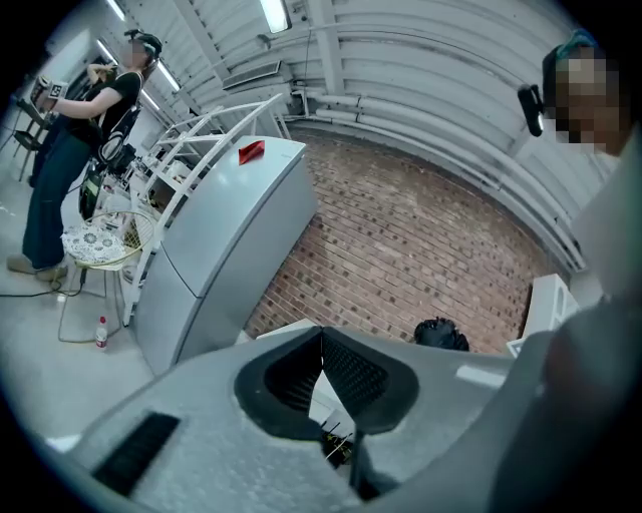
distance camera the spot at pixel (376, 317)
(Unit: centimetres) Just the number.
92.7
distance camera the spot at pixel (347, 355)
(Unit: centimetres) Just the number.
7.7
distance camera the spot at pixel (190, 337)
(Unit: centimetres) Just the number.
54.0
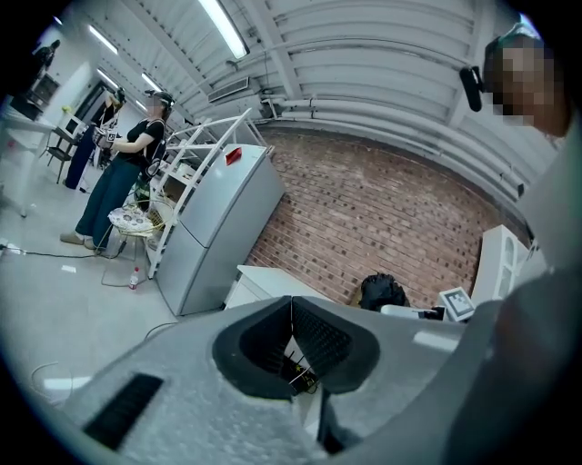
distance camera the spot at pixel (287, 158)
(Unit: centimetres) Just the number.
164.1
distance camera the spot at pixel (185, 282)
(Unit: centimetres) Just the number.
81.5
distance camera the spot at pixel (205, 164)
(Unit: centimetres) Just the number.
107.0
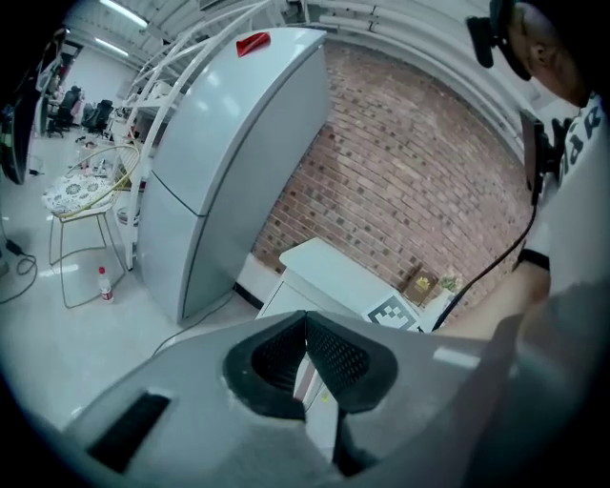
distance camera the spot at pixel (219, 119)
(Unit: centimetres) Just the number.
34.9
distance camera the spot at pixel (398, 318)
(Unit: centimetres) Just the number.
16.2
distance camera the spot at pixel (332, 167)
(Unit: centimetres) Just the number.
87.1
